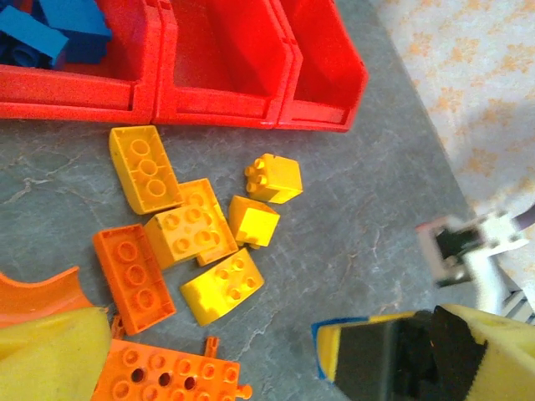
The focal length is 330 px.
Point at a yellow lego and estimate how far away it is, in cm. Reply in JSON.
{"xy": [212, 294], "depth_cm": 22.6}
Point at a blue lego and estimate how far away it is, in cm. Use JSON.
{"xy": [30, 43], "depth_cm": 18.4}
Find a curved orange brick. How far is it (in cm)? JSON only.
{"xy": [25, 301], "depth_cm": 16.6}
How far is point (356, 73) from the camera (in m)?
0.37
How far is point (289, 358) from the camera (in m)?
0.26
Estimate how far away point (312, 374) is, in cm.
26.9
